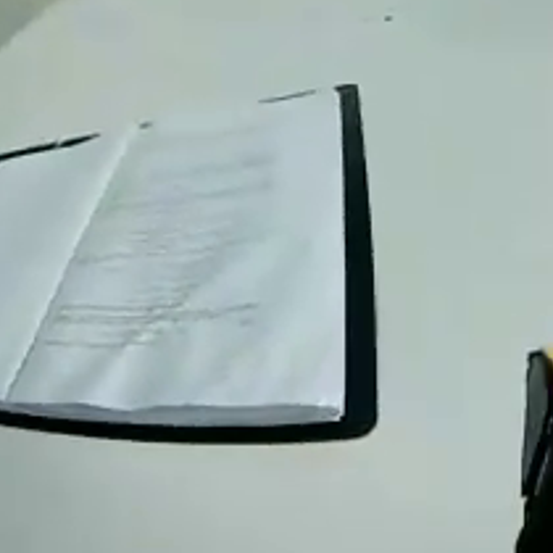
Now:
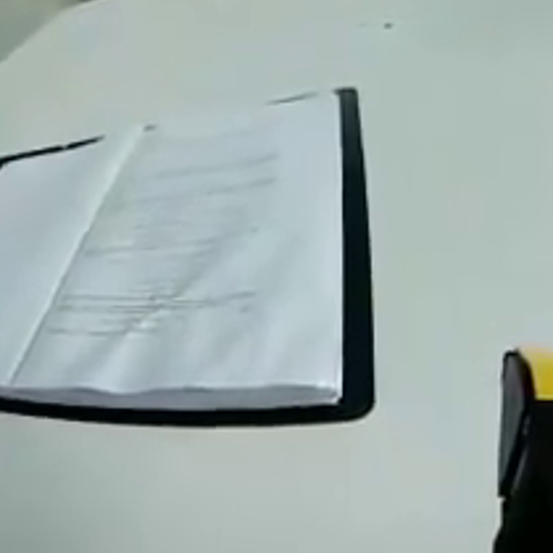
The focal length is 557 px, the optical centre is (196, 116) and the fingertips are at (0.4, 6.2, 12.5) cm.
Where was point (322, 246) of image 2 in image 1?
[324, 254]
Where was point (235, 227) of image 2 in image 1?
[235, 234]
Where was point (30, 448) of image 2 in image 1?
[27, 463]
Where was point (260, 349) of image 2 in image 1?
[263, 364]
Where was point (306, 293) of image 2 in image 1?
[309, 305]
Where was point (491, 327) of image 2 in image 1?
[497, 333]
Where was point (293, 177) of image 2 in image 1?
[293, 180]
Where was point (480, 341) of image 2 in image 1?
[483, 352]
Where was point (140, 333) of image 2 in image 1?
[139, 345]
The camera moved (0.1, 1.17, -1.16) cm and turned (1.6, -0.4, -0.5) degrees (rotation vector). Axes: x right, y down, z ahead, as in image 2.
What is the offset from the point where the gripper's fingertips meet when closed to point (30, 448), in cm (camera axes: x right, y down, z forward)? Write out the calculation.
Match in image 1: (27, 463)
Lens distortion: too large to triangulate
Estimated depth ≈ 25.3 cm
Right of the camera ≈ -9.0 cm
Down from the camera ≈ 18.0 cm
From the fingertips = (right, down, depth) - fingertips = (-9.0, 18.0, 25.3) - (0.4, 6.2, 12.5) = (-9.4, 11.8, 12.8) cm
Between the fingers? no
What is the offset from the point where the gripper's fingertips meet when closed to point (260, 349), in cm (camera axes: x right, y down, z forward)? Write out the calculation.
Match in image 1: (263, 364)
Lens distortion: too large to triangulate
Estimated depth ≈ 25.4 cm
Right of the camera ≈ 3.1 cm
Down from the camera ≈ 11.3 cm
From the fingertips = (right, down, depth) - fingertips = (3.1, 11.3, 25.4) - (0.4, 6.2, 12.5) = (2.7, 5.1, 12.9) cm
Between the fingers? no
